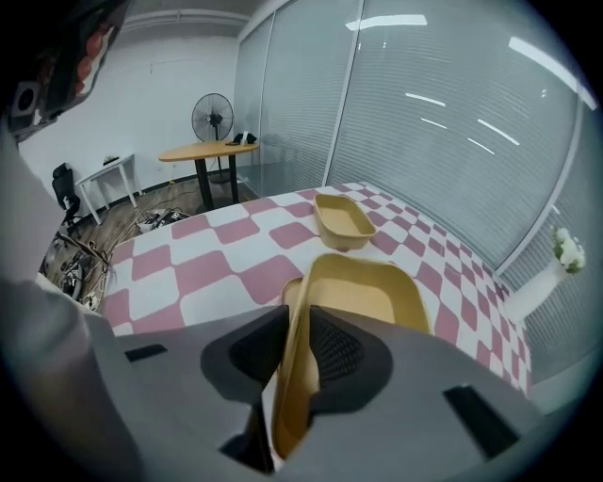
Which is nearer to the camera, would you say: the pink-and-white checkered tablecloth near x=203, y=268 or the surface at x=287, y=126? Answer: The pink-and-white checkered tablecloth near x=203, y=268 is closer to the camera.
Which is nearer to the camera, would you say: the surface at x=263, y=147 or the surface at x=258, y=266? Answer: The surface at x=258, y=266 is closer to the camera.
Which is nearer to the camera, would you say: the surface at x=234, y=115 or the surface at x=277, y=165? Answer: The surface at x=277, y=165 is closer to the camera.
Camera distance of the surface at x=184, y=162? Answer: 1.9 m from the camera.
